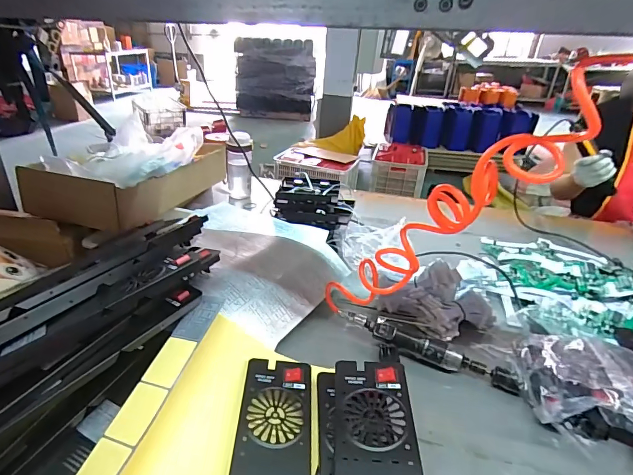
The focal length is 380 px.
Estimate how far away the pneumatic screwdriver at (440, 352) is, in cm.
62.7
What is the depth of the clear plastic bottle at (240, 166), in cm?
117.9
